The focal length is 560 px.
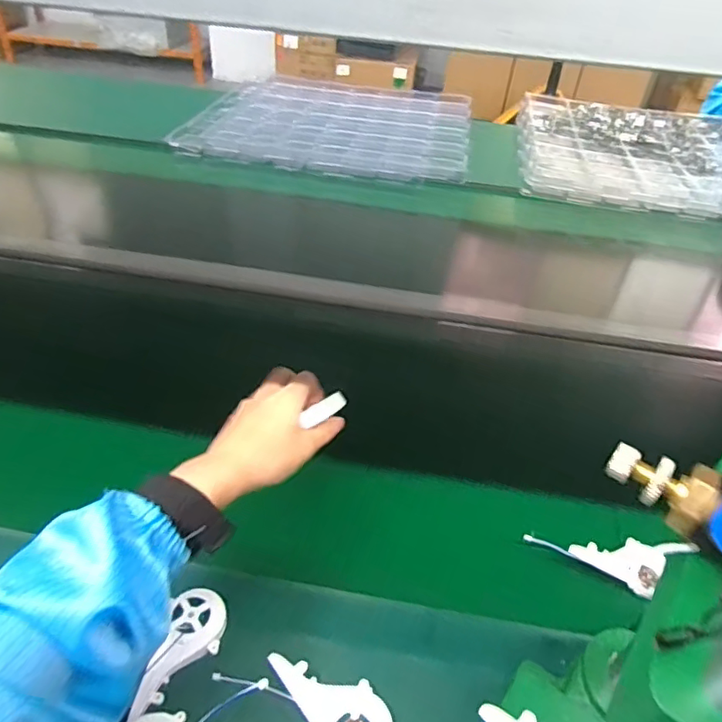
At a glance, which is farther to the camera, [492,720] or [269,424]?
[269,424]

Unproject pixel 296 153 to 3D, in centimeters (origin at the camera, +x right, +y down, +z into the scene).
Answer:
(-12.4, -40.0, 107.3)

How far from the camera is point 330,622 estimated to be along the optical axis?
0.438m

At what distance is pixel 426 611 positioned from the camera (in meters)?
0.434

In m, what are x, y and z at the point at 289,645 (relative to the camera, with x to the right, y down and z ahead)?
(-0.054, 0.217, 0.425)

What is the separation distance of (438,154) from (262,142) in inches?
13.50

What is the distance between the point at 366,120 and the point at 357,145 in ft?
0.511

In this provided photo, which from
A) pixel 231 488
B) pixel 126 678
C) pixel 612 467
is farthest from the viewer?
pixel 231 488

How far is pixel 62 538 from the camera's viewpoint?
0.299 m

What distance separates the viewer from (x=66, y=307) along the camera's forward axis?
1044mm

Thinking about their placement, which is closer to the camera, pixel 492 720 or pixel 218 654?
pixel 492 720

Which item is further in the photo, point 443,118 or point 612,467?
point 443,118

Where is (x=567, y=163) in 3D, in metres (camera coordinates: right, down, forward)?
(0.398, -0.382, 1.075)

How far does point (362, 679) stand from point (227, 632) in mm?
110

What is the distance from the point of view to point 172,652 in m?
0.401

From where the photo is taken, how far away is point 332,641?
0.425 metres

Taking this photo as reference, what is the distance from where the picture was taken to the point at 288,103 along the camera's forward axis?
1.229m

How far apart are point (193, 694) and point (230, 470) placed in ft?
0.539

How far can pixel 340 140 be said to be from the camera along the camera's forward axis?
1.112 metres

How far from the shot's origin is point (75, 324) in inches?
42.21

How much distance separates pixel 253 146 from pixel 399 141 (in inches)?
11.42

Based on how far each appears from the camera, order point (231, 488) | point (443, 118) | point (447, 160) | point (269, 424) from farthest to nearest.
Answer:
point (443, 118) → point (447, 160) → point (269, 424) → point (231, 488)

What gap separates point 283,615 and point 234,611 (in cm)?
3.9
